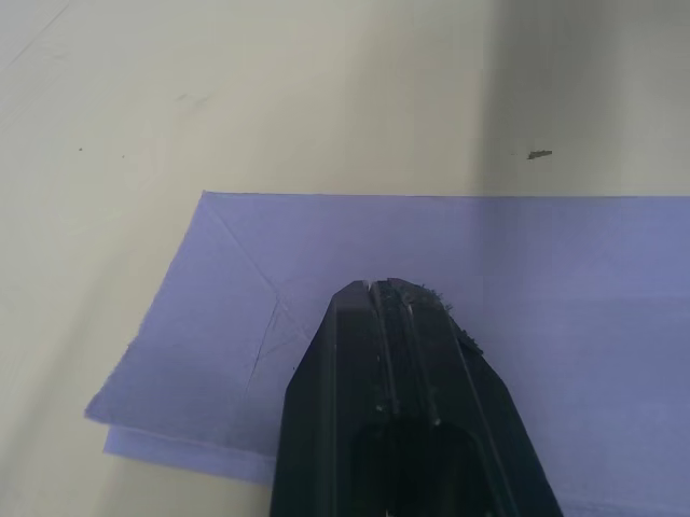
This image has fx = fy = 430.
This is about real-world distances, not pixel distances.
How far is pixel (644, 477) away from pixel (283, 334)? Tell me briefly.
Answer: As the crow flies, pixel (644, 477) to pixel (283, 334) is 7.2 centimeters.
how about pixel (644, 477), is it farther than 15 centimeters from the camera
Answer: No.
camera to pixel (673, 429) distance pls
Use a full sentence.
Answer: The estimated depth of pixel (673, 429) from the camera is 7.4 centimeters.
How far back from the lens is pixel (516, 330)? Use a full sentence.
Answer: In this image, the depth of pixel (516, 330) is roughly 8.9 centimeters.
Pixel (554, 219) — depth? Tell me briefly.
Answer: Pixel (554, 219) appears at a camera distance of 10.1 centimeters.
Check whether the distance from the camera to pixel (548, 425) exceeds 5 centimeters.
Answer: Yes.
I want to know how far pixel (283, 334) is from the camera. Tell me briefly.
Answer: From the lens, pixel (283, 334) is about 9.6 centimeters away.
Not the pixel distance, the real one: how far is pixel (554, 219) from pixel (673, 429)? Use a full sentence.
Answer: The vector from pixel (554, 219) to pixel (673, 429) has a length of 4.9 centimeters.
